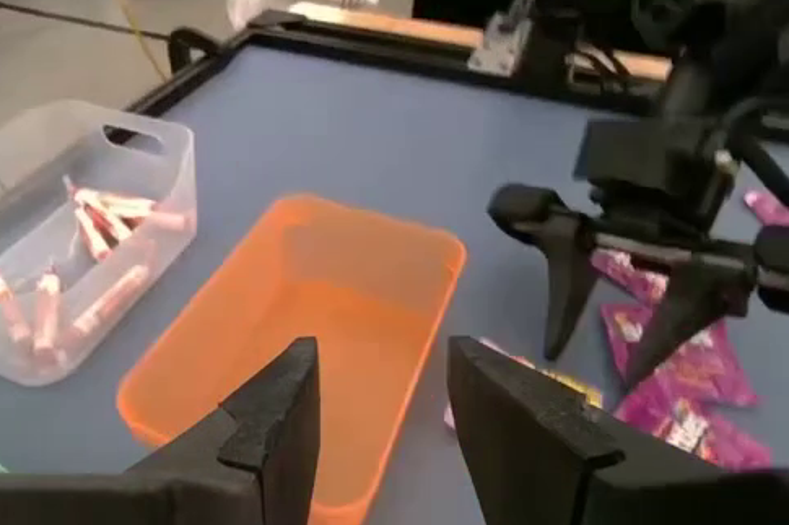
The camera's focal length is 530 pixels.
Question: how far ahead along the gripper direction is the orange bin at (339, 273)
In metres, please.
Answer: approximately 0.250 m

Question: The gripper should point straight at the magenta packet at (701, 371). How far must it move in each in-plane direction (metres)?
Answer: 0.223 m right; 0.113 m down

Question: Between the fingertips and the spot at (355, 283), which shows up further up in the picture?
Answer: the spot at (355, 283)

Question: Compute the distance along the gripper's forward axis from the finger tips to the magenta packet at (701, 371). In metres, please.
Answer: approximately 0.193 m

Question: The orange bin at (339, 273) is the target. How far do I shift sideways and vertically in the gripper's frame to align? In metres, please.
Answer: 0.005 m left; 0.069 m down

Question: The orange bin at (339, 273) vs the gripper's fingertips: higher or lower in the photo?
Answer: higher

